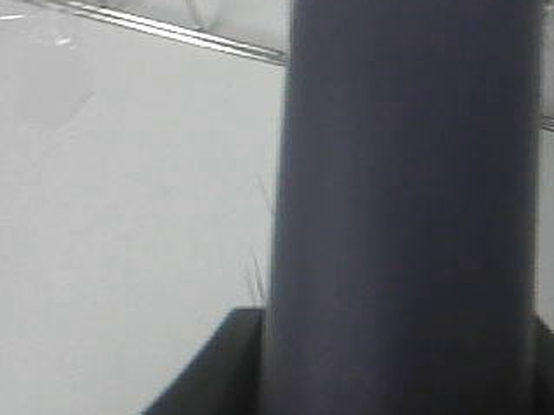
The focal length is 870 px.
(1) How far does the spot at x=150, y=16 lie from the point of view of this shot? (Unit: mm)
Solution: Approximately 355 mm.
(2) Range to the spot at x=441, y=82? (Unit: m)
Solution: Its depth is about 0.088 m.
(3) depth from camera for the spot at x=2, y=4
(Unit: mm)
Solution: Approximately 358 mm.
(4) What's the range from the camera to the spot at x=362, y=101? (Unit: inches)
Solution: 3.5 in.
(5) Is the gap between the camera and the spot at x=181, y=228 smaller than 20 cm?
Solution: no
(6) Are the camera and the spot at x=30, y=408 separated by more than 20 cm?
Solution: yes
